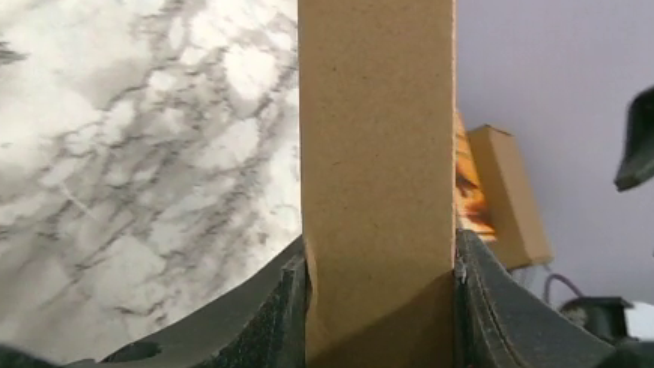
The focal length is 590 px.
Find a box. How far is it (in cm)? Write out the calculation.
Location: (519, 247)
Opposite edges: (481, 126), (526, 265)
Span in the image = √((526 - 481)² + (265 - 126)²) = 146 px
Physical span ≈ 18.1 cm
Distance from the camera = focal length × physical span / span in the image = 590 × 18.1 / 146 = 73.1 cm
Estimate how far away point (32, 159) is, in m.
0.273
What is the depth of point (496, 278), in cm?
10.7
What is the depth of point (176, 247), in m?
0.329
